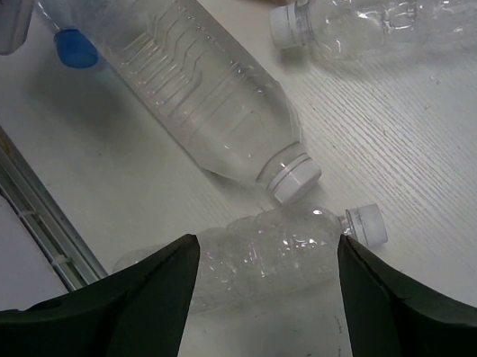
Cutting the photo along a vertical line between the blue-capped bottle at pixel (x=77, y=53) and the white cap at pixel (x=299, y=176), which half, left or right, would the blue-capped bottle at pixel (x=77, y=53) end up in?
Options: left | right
left
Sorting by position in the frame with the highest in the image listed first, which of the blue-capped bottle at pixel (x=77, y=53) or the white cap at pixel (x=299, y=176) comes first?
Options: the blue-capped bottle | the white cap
the blue-capped bottle
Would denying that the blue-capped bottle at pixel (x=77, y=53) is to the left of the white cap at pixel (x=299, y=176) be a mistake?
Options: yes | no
yes
